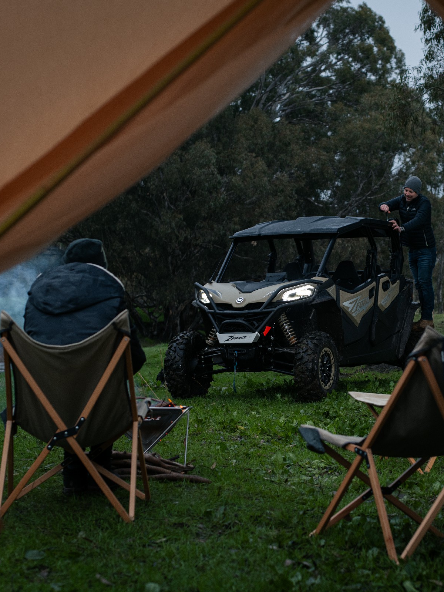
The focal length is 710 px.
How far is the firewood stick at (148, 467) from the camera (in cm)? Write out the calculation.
Opposite edges: (111, 463), (171, 472)
Physical size: about 39.4 cm
Size in the image = sqrt((171 - 111)^2 + (472 - 463)^2) = 61 px
Depth = focal length * physical size / size in the image = 710 * 39.4 / 61 = 458.6 cm
